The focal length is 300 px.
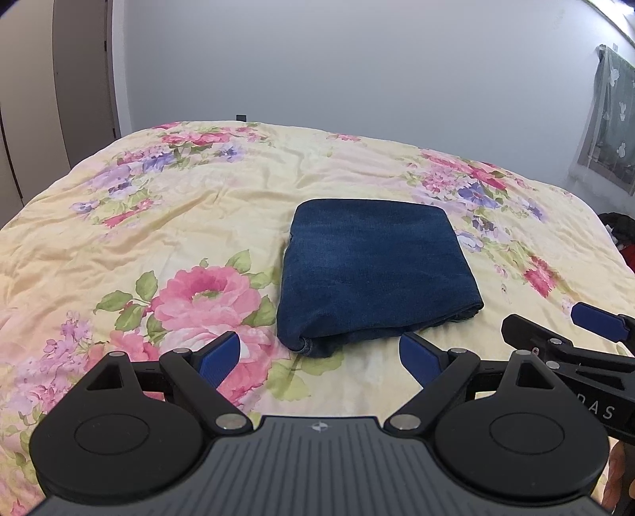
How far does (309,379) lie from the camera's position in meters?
0.292

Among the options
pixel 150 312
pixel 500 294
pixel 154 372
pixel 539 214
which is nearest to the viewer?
pixel 154 372

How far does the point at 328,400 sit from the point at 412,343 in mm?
185

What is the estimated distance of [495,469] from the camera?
0.129 feet

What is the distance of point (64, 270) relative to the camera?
1.117 ft

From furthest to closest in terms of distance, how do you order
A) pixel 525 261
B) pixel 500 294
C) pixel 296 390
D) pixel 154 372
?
pixel 525 261, pixel 500 294, pixel 296 390, pixel 154 372

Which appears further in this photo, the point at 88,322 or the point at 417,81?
the point at 417,81

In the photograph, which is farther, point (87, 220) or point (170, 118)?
point (170, 118)

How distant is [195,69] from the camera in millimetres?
1761

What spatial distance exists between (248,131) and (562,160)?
2136mm

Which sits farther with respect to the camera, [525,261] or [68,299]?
[525,261]

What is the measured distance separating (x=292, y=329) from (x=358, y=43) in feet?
6.110

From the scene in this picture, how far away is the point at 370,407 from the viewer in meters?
0.271

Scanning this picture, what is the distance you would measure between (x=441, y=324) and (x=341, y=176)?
413 mm

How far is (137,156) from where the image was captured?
2.142 ft

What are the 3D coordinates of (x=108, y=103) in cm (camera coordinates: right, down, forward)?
(-180.3, -138.0, 177.4)

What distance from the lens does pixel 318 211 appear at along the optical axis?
18.42 inches

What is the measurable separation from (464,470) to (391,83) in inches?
78.34

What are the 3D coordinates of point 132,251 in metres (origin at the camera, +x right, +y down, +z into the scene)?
(-0.292, -0.020, 0.401)

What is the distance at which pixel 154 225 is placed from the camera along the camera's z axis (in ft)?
1.471

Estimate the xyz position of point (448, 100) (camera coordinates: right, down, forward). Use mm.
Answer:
(830, -1043, 1548)

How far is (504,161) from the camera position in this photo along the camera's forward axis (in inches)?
66.19

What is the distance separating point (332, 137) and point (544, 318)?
0.733m
